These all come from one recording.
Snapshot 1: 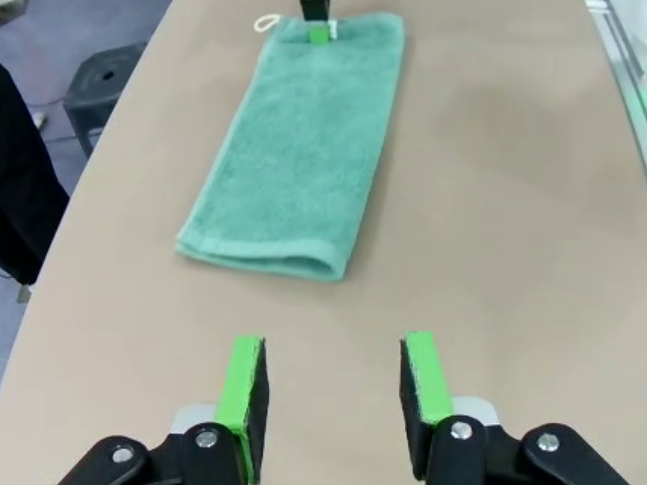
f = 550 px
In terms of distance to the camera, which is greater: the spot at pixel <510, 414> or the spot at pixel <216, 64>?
spot at pixel <216, 64>
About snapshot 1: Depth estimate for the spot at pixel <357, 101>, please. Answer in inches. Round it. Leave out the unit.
23
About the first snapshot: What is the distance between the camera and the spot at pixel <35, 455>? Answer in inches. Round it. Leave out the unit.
16
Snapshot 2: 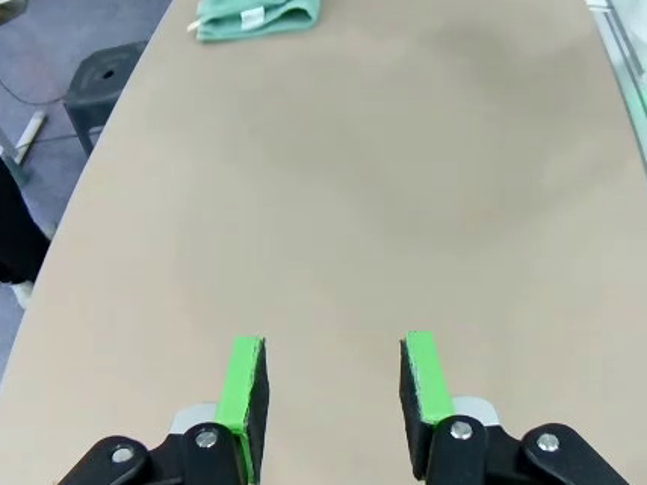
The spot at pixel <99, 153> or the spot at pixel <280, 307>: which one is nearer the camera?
spot at pixel <280, 307>
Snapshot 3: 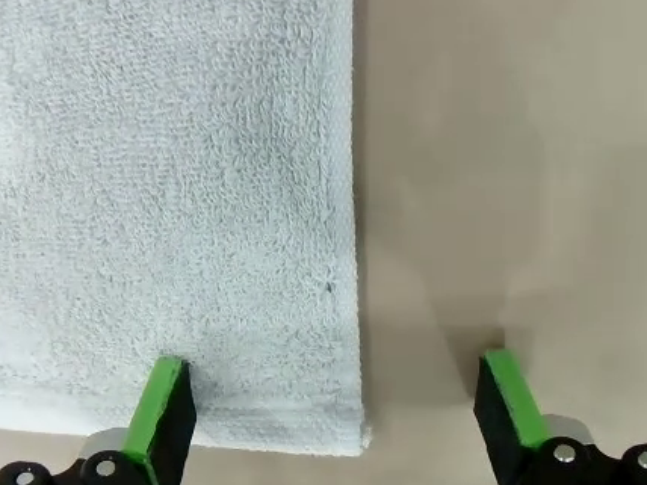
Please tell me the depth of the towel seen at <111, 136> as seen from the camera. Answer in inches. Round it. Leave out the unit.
5
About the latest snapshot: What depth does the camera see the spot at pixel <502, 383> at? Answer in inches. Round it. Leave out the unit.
5
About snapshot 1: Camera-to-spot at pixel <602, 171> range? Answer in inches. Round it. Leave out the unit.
19
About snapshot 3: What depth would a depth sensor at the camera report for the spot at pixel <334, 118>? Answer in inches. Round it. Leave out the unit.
5
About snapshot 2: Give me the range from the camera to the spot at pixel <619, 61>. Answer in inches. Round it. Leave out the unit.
29
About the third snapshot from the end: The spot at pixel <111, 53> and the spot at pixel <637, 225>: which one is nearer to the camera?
spot at pixel <637, 225>
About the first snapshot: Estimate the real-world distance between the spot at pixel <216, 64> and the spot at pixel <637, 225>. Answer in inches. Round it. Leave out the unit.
20
